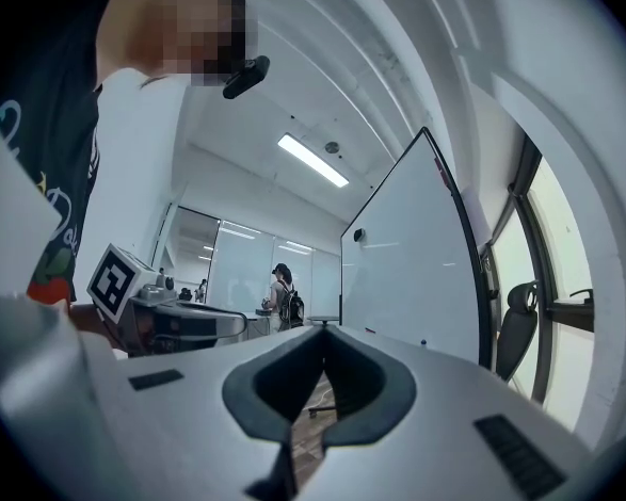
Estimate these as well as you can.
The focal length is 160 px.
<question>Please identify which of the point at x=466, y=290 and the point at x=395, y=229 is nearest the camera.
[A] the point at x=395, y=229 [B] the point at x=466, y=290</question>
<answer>[B]</answer>
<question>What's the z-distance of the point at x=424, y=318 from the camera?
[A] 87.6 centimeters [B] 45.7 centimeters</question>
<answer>[B]</answer>
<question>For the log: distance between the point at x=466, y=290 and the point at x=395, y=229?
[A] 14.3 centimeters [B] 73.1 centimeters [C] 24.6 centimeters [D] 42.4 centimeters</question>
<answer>[D]</answer>
